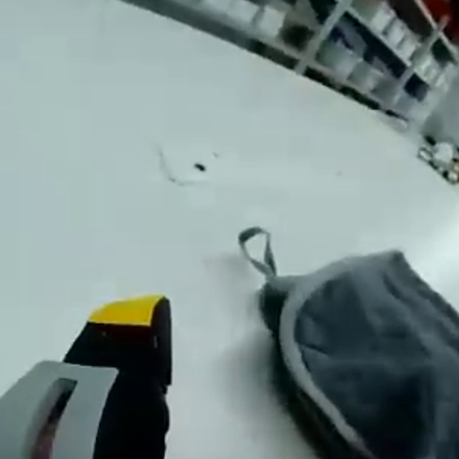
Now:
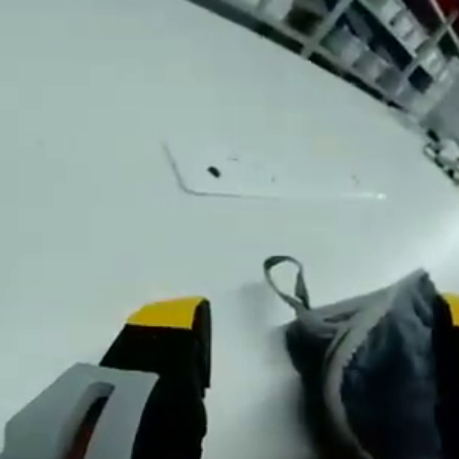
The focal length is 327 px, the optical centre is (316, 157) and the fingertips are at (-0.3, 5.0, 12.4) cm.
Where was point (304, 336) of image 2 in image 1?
[273, 297]
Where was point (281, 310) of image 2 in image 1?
[254, 277]
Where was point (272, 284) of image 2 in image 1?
[246, 254]
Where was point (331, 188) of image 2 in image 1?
[312, 177]
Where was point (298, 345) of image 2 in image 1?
[268, 306]
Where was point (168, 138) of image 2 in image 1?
[157, 137]
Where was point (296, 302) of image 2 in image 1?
[266, 268]
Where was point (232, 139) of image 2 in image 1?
[216, 138]
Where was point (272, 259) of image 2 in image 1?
[246, 233]
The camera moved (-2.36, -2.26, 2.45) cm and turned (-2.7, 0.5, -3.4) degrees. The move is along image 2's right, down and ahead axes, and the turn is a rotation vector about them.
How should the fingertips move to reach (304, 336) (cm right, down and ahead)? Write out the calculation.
Match in image 1: (273, 297)
Lens distortion: too large to triangulate
Depth ≈ 14.8 cm
Right of the camera ≈ -0.6 cm
Down from the camera ≈ 9.0 cm
Offset = (right, down, depth) - fingertips = (-0.6, 9.0, 14.8) - (-0.3, 5.0, 12.4) = (-0.3, 4.0, 2.4) cm
Is that point where the fingertips would close? no
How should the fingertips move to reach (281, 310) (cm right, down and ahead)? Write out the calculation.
Match in image 1: (254, 277)
Lens distortion: too large to triangulate
Depth ≈ 16.8 cm
Right of the camera ≈ -2.0 cm
Down from the camera ≈ 8.5 cm
Offset = (right, down, depth) - fingertips = (-2.0, 8.5, 16.8) - (-0.3, 5.0, 12.4) = (-1.7, 3.5, 4.4) cm
Is that point where the fingertips would close? no
